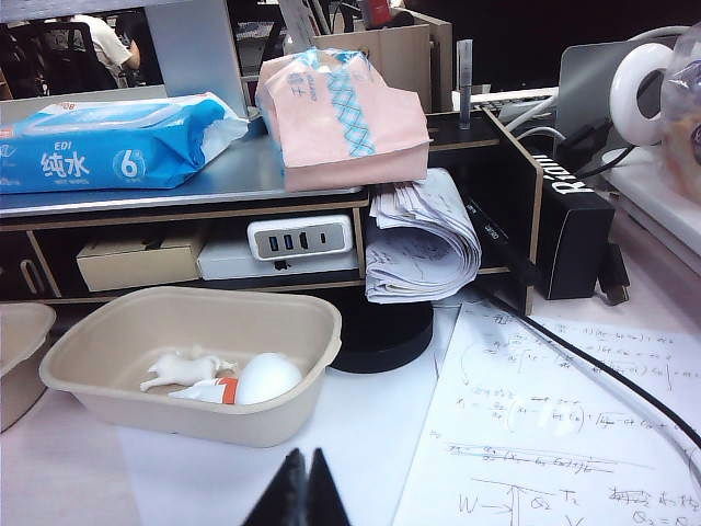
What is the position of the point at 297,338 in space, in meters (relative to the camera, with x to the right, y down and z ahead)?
(-0.043, 0.056, 0.363)

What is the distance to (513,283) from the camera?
16.81 inches

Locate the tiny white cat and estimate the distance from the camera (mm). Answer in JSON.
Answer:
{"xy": [184, 368], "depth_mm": 351}

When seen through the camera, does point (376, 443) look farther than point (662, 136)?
No

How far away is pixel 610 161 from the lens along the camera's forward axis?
523 millimetres

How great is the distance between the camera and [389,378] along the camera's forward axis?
34.8cm

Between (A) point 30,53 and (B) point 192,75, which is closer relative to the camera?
(B) point 192,75

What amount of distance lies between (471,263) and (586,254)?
0.106 meters

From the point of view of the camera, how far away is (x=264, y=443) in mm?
298

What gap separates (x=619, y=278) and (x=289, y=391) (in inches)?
11.18

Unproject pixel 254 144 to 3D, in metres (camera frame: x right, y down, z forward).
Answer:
(-0.096, -0.110, 0.470)

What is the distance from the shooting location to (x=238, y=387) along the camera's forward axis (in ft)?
0.997

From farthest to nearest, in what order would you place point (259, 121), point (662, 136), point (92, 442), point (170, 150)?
point (259, 121) > point (662, 136) > point (170, 150) > point (92, 442)

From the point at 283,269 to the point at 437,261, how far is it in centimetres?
12.5

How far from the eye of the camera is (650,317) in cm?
38.7

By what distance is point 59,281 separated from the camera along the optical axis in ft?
1.298

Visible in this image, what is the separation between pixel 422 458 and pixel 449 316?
145 mm

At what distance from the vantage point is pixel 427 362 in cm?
36.0
